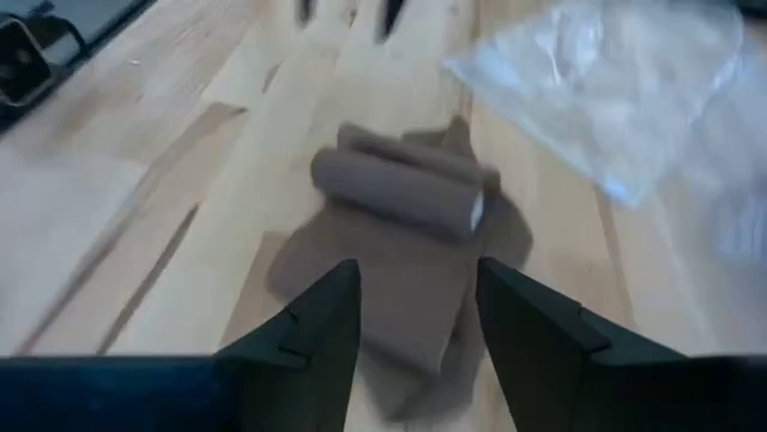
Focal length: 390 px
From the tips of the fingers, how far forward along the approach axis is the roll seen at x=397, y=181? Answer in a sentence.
The forward offset of the roll seen at x=397, y=181 from the gripper's fingertips along the tool axis is 11.2 cm.
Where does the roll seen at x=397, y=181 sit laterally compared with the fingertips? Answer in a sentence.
Compared with the fingertips, the roll seen at x=397, y=181 sits off to the side by 0.2 cm left.
